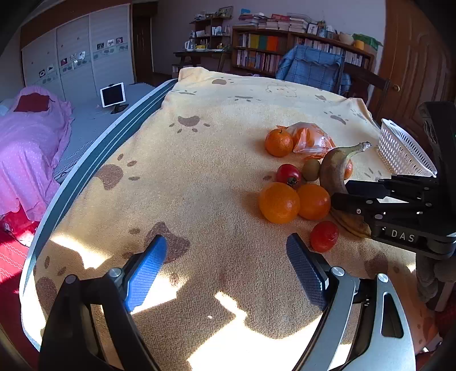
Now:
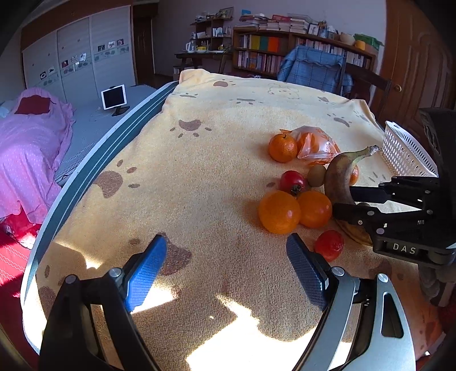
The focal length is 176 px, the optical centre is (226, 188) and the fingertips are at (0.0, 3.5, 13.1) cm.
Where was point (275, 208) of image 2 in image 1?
[274, 199]
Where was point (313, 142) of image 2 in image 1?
[308, 137]
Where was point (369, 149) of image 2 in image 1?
[362, 145]
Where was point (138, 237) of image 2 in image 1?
[138, 226]
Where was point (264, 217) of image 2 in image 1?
[264, 208]
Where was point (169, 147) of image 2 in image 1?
[168, 142]
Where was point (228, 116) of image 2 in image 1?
[226, 113]
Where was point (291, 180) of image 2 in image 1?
[287, 173]
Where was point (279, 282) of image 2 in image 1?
[275, 271]
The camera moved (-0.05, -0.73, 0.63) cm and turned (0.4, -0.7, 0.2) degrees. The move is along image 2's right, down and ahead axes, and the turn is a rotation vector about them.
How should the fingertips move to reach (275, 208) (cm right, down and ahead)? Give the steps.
In image 1: (274, 199)
Lens distortion: small
With the camera's turn undone = (274, 199) rotated by (-0.4, 0.7, -0.2) degrees = (276, 200)
Disparity in y = 200 - 208 = -8 px, too small to triangulate
Estimated depth ≈ 14.7 cm
Right of the camera ≈ 4.2 cm
Down from the camera ≈ 1.8 cm
From the fingertips = (right, down, depth) - fingertips = (4.2, 1.8, 14.7) - (0.0, 3.5, 13.1) = (4.2, -1.7, 1.6) cm
Between the fingers? no
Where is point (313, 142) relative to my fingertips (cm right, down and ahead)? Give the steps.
In image 1: (308, 137)
Lens distortion: too large to triangulate
Estimated depth ≈ 20.4 cm
Right of the camera ≈ 11.3 cm
Down from the camera ≈ -5.9 cm
From the fingertips = (right, down, depth) - fingertips = (11.3, -5.9, 20.4) - (0.0, 3.5, 13.1) = (11.3, -9.4, 7.3) cm
Between the fingers? no
